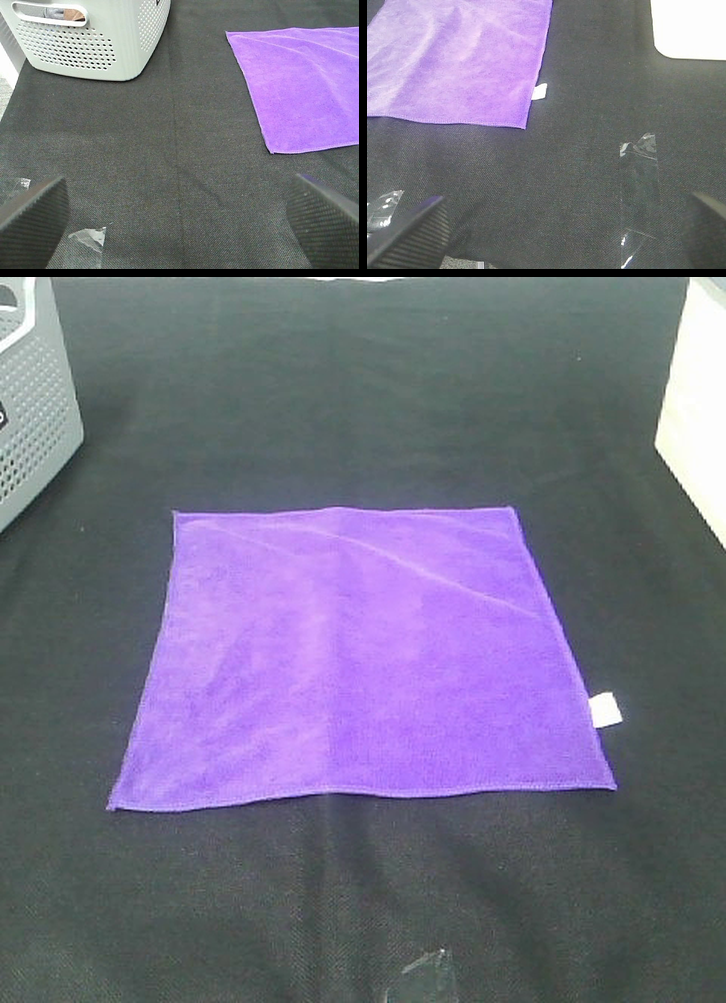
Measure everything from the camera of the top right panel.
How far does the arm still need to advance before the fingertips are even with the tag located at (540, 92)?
13.0 in.

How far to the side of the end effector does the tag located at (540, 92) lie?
1.1 in left.

